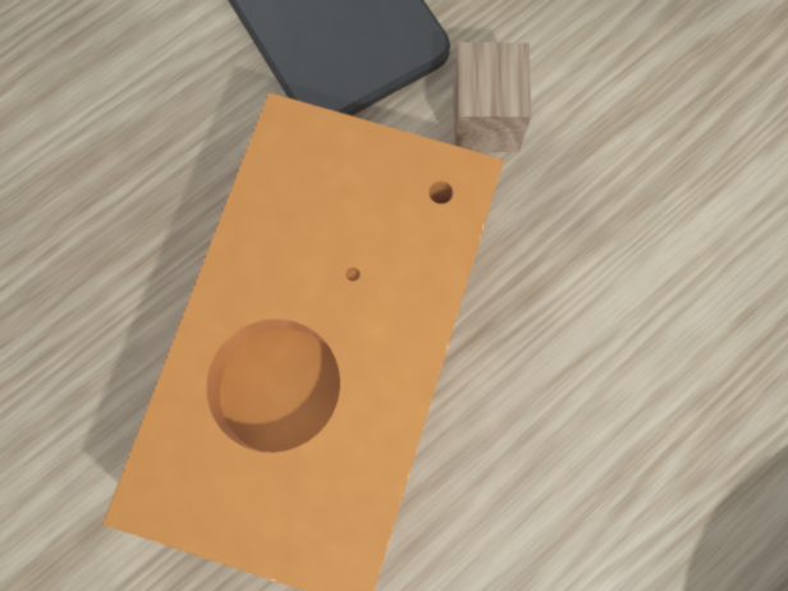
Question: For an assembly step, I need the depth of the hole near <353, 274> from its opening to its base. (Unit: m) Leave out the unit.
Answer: 0.003

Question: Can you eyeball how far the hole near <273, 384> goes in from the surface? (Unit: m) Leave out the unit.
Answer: 0.018

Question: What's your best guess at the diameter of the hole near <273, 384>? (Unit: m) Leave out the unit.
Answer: 0.045

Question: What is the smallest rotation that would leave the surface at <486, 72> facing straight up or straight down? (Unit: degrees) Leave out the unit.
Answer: 0

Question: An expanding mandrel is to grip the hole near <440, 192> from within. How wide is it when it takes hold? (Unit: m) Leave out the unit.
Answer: 0.009

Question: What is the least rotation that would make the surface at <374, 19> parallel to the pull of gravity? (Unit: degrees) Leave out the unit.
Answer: 90

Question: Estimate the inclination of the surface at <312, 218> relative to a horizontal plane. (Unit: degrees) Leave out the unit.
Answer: 0

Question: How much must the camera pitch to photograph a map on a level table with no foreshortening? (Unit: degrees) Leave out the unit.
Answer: 14

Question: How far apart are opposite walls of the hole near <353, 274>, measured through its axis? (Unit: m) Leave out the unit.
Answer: 0.005

